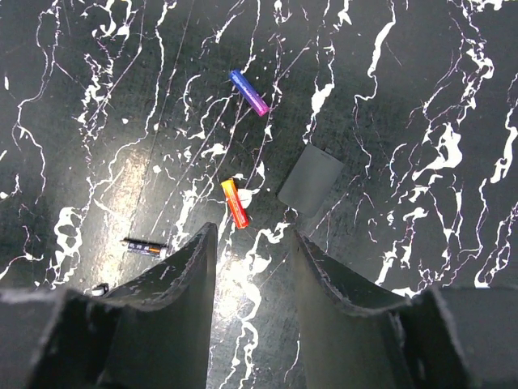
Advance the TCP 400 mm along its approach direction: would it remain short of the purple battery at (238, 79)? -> no
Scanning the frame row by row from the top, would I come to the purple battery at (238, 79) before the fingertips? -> Yes
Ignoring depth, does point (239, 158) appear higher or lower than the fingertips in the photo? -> Higher
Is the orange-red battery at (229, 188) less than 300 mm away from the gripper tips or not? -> yes
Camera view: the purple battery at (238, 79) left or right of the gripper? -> Left!
